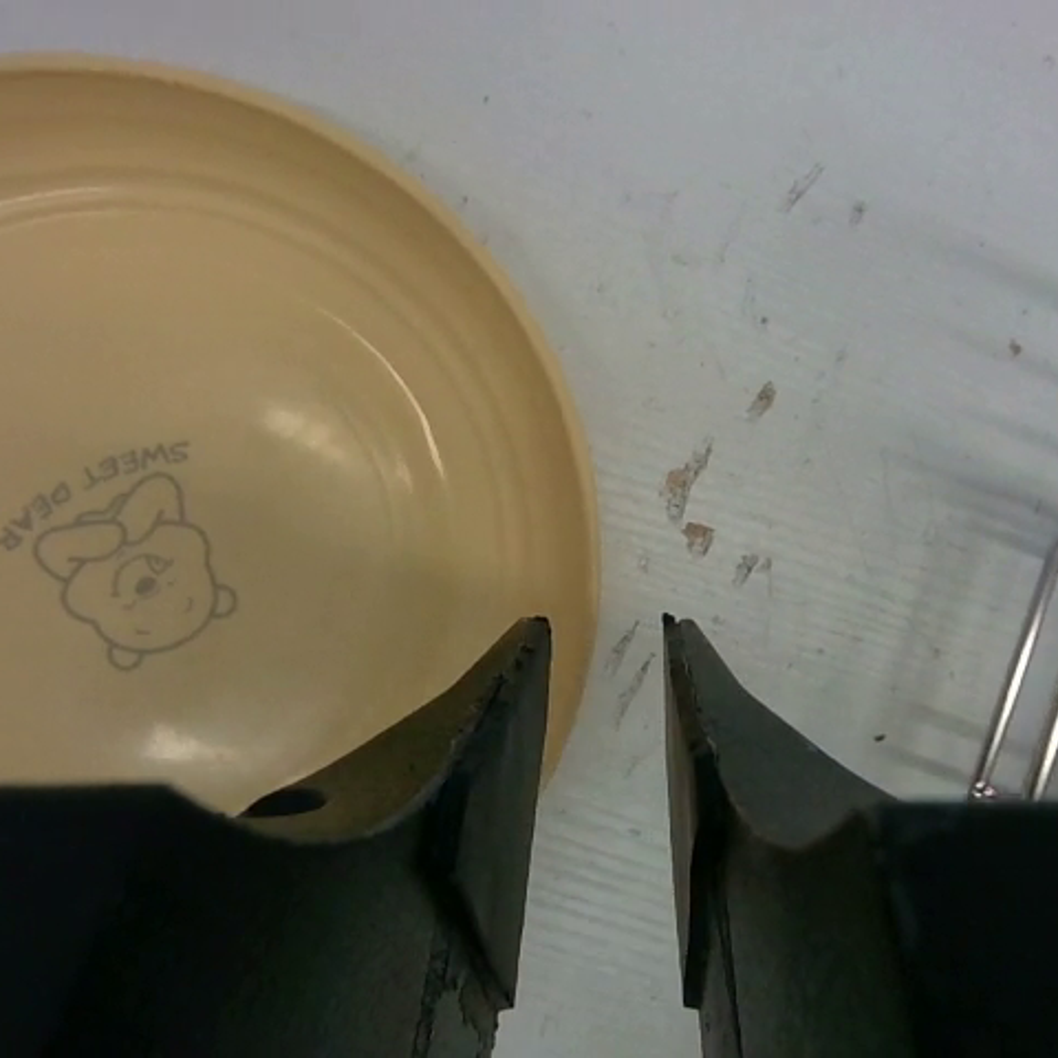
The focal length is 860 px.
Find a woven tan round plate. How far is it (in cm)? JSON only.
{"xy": [258, 452], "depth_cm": 19.4}
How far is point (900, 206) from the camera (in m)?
0.221
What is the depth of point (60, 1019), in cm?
3.0
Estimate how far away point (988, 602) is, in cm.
22.4
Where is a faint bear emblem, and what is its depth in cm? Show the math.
Location: (131, 563)
Edges: (102, 511), (177, 646)
Span in the image = √((177 − 102)² + (646 − 511)²) = 154 px
Real span ≈ 3.4 cm
Depth = focal length × real span ÷ span in the image = 860 × 3.4 ÷ 154 = 19.0 cm
